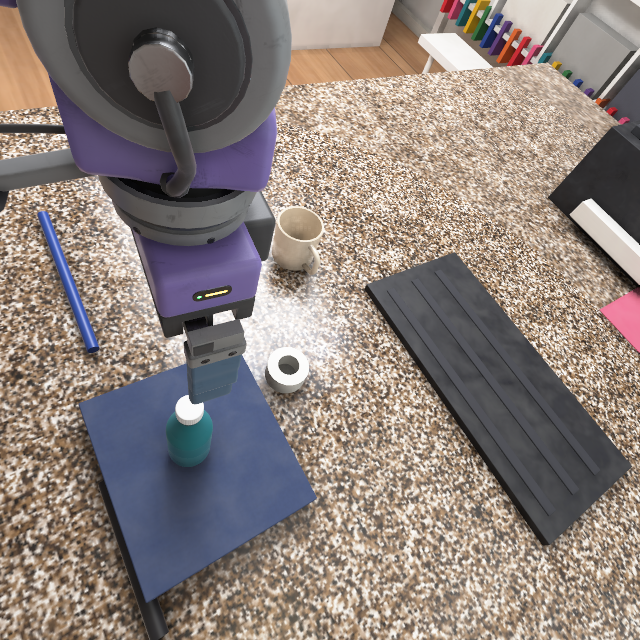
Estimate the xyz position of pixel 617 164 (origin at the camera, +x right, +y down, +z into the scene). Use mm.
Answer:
(736, -385, 1037)

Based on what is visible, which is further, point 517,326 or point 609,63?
point 609,63

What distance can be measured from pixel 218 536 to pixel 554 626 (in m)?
0.512

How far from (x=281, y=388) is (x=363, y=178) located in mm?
617

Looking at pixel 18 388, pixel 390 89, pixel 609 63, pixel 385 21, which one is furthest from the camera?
pixel 385 21

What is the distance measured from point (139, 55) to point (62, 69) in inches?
1.10

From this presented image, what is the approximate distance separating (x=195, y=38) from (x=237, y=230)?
0.334ft

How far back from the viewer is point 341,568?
0.590 metres

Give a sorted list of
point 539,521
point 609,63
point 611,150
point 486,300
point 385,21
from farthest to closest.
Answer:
point 385,21 → point 609,63 → point 611,150 → point 486,300 → point 539,521

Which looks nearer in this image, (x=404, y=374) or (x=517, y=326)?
(x=404, y=374)

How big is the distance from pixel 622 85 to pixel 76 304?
300.4 cm

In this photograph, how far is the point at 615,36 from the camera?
2300 millimetres

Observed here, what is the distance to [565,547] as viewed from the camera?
0.684m

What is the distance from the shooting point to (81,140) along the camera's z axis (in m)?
0.143

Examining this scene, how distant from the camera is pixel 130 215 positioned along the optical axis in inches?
7.18

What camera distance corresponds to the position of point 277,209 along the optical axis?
92.4 centimetres

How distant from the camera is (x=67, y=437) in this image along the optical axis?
593mm

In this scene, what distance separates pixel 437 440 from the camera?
72.8 cm

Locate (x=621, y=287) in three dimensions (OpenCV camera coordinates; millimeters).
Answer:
(773, -83, 1075)

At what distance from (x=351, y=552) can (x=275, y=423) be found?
213mm

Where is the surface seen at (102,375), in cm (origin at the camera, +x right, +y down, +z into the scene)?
(-33.6, 8.6, 64.9)

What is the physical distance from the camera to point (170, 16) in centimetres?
10.2
